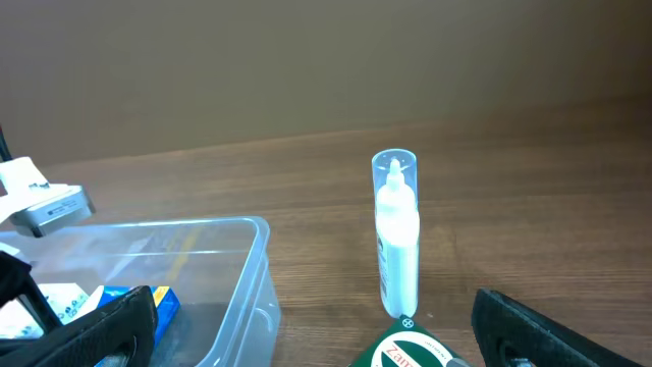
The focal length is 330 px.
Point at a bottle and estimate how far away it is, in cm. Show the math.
Location: (394, 161)
Endpoints: (377, 234), (418, 232)
Size in the image = √((418 - 377)² + (234 - 232)²) = 41 px
Actual size ≈ 2.7 cm
Depth = focal length · actual size / size in the image = 330 · 2.7 / 41 = 21.7 cm
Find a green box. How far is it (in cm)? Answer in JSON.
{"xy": [405, 347], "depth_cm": 22.3}
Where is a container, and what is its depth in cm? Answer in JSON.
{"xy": [200, 256], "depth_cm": 29.6}
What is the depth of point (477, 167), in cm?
43.7
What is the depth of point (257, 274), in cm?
21.8
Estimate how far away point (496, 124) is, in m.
0.524
